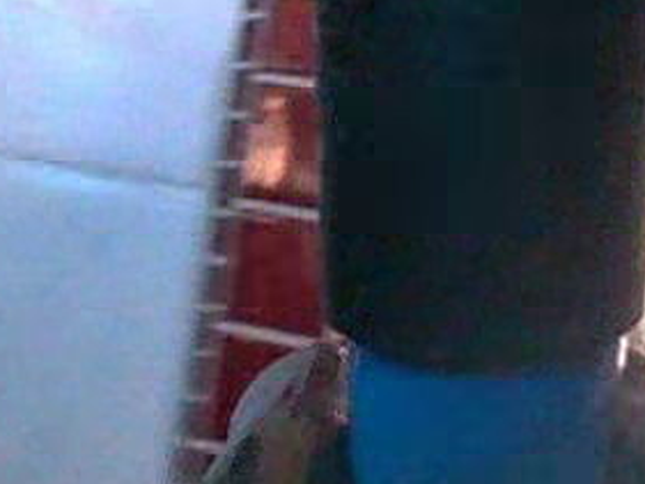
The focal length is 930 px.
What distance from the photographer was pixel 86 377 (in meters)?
0.344

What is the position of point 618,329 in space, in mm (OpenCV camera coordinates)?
(20, 6, 63)

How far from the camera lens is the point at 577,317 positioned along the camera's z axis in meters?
0.061

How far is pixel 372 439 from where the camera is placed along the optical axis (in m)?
0.065

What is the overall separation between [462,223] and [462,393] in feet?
0.038

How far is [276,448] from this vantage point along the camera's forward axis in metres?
0.066

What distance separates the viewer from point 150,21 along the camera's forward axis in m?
0.325

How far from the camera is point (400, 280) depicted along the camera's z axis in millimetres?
61

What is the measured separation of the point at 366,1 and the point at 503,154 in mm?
13

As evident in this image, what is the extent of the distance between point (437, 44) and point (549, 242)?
14 mm

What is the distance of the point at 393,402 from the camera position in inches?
2.50

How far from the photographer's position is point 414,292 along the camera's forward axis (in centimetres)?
6.1

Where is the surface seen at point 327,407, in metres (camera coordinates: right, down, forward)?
(0.000, 0.013, 0.071)

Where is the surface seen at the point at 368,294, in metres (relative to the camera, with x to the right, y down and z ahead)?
(0.003, 0.004, 0.063)

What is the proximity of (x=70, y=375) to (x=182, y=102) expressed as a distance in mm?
109

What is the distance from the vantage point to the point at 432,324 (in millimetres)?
61
